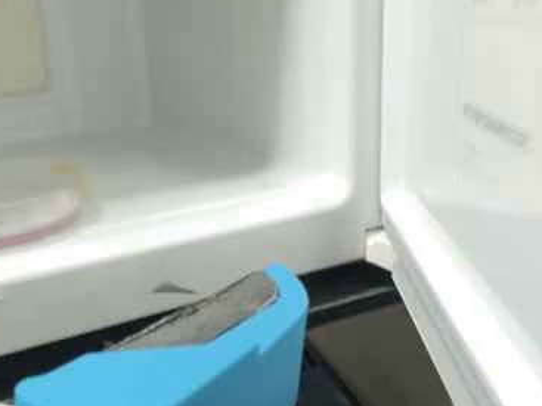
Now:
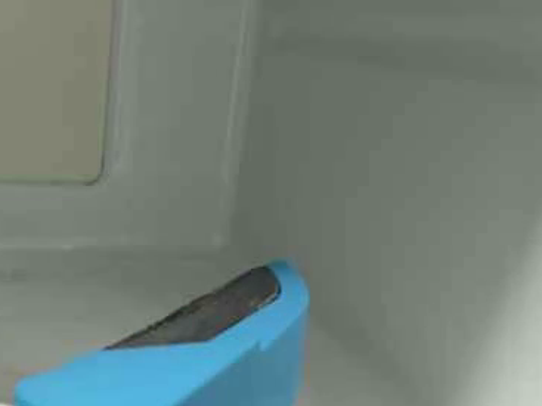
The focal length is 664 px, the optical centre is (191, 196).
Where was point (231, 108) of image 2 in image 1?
[129, 16]
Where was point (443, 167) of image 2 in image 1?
[242, 3]
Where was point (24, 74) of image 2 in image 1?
out of view
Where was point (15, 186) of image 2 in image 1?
out of view
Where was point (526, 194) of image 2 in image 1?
out of view
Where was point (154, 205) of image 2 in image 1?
[89, 96]
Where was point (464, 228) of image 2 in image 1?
[257, 34]
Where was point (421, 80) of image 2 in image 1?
out of view
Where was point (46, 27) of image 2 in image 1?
out of view
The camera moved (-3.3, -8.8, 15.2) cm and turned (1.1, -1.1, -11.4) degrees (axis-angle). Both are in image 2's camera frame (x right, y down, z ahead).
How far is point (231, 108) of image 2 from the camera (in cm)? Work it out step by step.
In image 1: (129, 16)
Lens distortion: small
Without the rotation = (129, 16) rotated by (-1.1, 1.1, 11.4) degrees = (177, 22)
Shift in y = 22 - 108 = -86 px
Pixels from centre = 22 - 196 = -174 px
Depth = (focal length · move down - pixels from centre · move ahead) / shift = (664 · (-8.8) - (-174) · 15.2) / (-86) = (-5843.2 - (-2644.8)) / (-86) = -3198.4 / (-86) = 37.2 cm
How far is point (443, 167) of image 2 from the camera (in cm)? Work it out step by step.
In image 1: (242, 3)
Lens distortion: small
Without the rotation = (242, 3) rotated by (-1.1, 1.1, 11.4) degrees = (290, 31)
Shift in x = 290 - 443 = -153 px
Pixels from centre = 290 - 191 = 99 px
Depth = (focal length · move right - pixels from centre · move ahead) / shift = (664 · (-3.3) - 99 · 15.2) / (-153) = (-2191.2 - 1504.8) / (-153) = -3696 / (-153) = 24.2 cm
